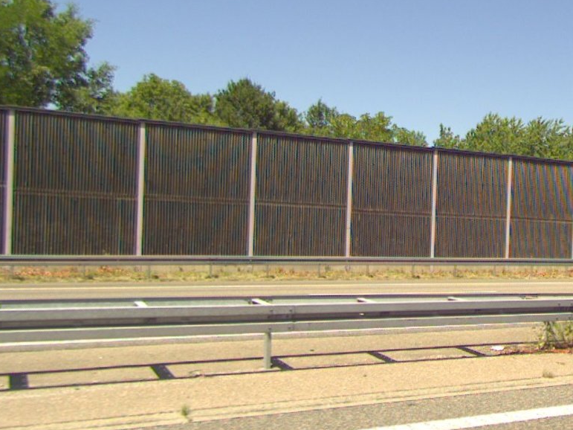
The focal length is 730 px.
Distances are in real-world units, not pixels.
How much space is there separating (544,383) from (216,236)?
72.6ft

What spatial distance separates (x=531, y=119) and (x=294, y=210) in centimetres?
4086

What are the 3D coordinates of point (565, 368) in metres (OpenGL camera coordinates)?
(3.15, -1.69, -7.89)

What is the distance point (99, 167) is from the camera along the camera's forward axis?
2746 cm

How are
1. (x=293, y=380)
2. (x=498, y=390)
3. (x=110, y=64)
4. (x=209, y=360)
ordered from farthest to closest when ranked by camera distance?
1. (x=110, y=64)
2. (x=209, y=360)
3. (x=293, y=380)
4. (x=498, y=390)

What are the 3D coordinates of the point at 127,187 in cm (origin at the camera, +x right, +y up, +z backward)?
(-542, 91, -2775)

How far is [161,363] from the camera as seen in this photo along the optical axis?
27.8ft

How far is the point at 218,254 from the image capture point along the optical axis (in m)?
26.4

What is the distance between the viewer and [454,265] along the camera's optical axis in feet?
105

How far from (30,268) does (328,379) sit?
37.7ft

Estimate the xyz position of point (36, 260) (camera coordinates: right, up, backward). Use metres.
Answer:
(-5.33, -0.98, -17.69)

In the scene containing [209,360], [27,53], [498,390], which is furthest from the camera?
[27,53]

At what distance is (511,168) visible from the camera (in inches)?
1302

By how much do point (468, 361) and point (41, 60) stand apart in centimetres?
3083

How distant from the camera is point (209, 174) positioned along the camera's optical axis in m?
28.6

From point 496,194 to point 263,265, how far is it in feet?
37.3

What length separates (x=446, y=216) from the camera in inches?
1255

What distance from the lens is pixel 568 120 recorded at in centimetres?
6379

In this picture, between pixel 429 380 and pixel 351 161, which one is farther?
pixel 351 161

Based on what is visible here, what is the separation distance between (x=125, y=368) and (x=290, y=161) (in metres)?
21.7

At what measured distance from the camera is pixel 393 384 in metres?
7.21

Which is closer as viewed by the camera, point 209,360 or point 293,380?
point 293,380

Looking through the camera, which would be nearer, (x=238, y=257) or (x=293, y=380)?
(x=293, y=380)
